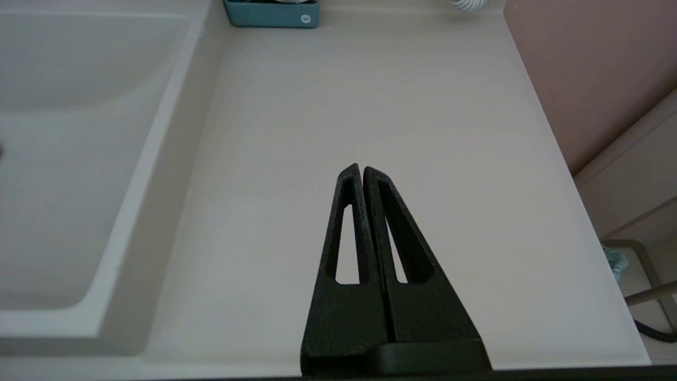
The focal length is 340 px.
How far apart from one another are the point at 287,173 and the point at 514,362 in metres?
0.25

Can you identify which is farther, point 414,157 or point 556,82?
point 556,82

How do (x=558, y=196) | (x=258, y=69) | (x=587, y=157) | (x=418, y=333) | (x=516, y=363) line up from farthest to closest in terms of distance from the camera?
(x=587, y=157) > (x=258, y=69) > (x=558, y=196) > (x=516, y=363) > (x=418, y=333)

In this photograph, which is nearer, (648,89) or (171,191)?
(171,191)

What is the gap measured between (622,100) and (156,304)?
2.729 ft

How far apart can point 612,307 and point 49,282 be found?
0.49m

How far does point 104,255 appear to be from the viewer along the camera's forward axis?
0.733 feet

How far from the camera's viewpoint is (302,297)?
27.7cm

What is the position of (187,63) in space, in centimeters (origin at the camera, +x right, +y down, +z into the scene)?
(-14.3, -12.0, 31.6)

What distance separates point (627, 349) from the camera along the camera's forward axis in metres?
0.26

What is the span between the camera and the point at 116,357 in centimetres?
24.5

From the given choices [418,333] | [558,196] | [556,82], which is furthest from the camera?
[556,82]

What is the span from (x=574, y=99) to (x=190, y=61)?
679mm

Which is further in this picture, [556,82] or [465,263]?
[556,82]

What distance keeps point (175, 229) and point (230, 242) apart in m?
0.05

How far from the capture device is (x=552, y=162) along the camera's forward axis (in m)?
0.35

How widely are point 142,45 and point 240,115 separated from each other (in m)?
0.17

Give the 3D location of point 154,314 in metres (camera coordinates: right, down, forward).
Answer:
(-0.146, 0.097, 0.265)

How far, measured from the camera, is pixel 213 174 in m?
0.34

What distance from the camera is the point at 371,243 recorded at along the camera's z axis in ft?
0.30

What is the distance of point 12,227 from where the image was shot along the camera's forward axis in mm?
343

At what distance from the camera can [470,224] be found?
0.31 metres

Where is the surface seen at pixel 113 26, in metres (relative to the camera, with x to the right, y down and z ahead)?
(-0.275, -0.200, 0.408)
